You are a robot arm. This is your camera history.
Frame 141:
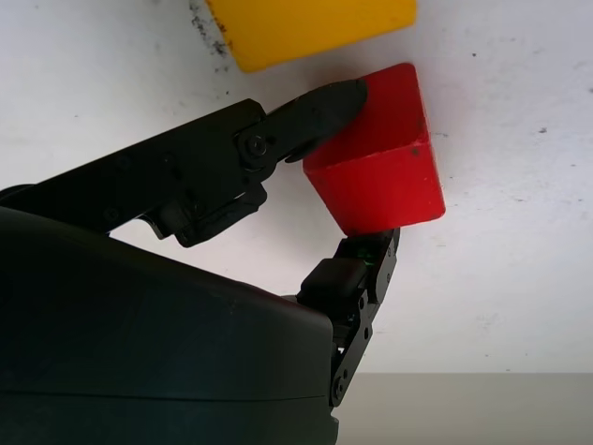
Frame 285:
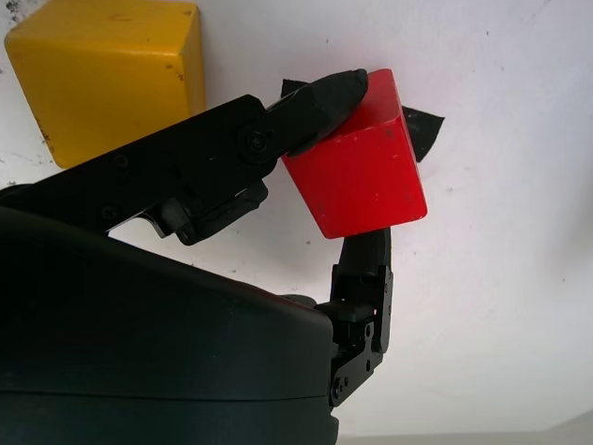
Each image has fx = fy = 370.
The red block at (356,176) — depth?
about 125 mm
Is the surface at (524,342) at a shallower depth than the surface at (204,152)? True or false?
false
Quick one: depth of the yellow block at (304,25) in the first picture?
about 91 mm
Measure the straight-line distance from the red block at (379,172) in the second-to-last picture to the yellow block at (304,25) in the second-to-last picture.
about 53 mm
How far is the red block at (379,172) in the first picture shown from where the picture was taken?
about 124 mm
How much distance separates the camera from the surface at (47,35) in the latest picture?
about 108 mm
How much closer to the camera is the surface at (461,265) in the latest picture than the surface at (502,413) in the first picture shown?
241 mm
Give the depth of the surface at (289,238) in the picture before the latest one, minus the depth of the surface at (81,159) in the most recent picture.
122 mm
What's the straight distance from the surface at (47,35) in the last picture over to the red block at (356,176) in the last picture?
about 102 mm
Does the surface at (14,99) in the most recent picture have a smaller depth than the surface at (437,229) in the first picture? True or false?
true
